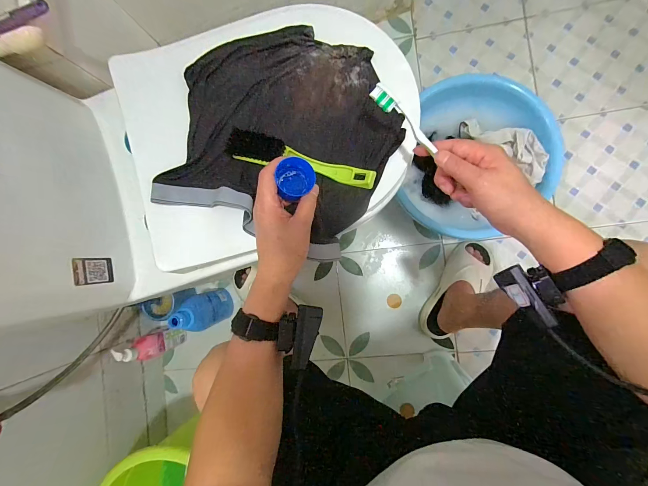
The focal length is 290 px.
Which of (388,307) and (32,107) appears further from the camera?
(388,307)

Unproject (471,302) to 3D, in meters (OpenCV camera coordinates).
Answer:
(0.347, 0.141, 0.673)

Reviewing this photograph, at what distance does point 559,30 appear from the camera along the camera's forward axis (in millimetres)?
759

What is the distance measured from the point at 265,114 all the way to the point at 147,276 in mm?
333

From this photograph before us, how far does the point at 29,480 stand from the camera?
542mm

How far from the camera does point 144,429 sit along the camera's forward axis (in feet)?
2.623

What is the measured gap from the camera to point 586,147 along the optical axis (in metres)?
0.754

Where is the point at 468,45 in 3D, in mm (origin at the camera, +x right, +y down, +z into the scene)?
(400, -545, 789)

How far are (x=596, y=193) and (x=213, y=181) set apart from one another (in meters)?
0.932

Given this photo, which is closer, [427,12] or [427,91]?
[427,91]

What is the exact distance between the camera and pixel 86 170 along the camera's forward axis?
0.552 metres

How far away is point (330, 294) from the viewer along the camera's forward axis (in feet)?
2.704

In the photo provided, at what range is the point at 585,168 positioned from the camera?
752mm

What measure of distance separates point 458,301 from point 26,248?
88.0 cm

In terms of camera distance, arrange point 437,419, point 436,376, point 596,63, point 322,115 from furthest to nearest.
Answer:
1. point 596,63
2. point 436,376
3. point 437,419
4. point 322,115

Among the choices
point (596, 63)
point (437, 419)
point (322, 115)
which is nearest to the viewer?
point (322, 115)

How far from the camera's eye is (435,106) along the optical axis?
71.0 centimetres

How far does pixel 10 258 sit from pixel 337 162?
0.569 meters

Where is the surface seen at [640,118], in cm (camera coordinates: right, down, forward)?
(80.4, -31.6, 72.5)

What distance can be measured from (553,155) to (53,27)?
94.0cm

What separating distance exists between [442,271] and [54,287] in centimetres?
90.1

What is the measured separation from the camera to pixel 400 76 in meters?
0.401
